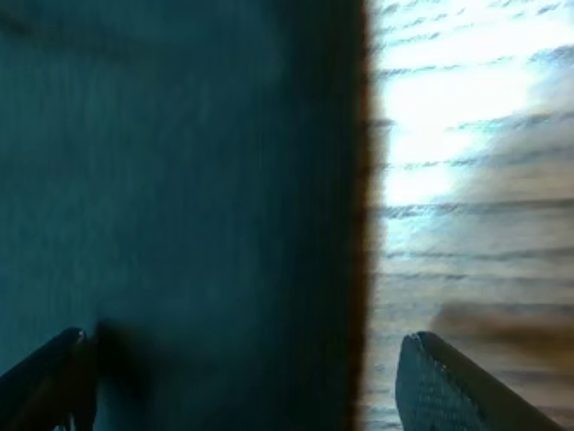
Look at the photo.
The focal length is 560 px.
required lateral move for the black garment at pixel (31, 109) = left
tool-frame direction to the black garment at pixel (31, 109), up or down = up
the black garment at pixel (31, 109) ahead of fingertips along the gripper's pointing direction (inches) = 2.4
